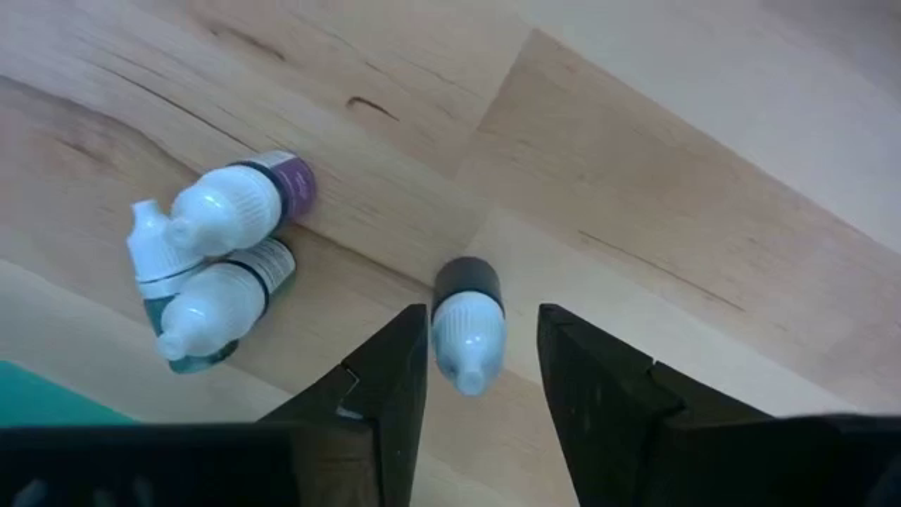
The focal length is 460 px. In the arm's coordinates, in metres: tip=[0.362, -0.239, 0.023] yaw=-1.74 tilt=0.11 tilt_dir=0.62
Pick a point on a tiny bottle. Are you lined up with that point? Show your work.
Tiny bottle: pixel (255, 195)
Where the gripper would land: (491, 328)
Error right in the picture ≈ -0.051 m
Error up in the picture ≈ 0.033 m
Picture right, in the arm's axes = (cos(yaw), sin(yaw)) = (cos(-1.74), sin(-1.74)) = (-0.168, -0.986)
Picture up, in the arm's axes = (-sin(yaw), cos(yaw)) = (0.986, -0.168)
Move = error right × picture right + error up × picture up = -0.051 × (-0.168, -0.986) + 0.033 × (0.986, -0.168) = (0.041, 0.045) m
Goal = tip + move = (0.362, -0.239) + (0.041, 0.045) = (0.403, -0.194) m
Distance to move = √(0.041² + 0.045²) = 0.061 m
Lined up (within 0.02 m)? 0.061 ≥ 0.02, so no
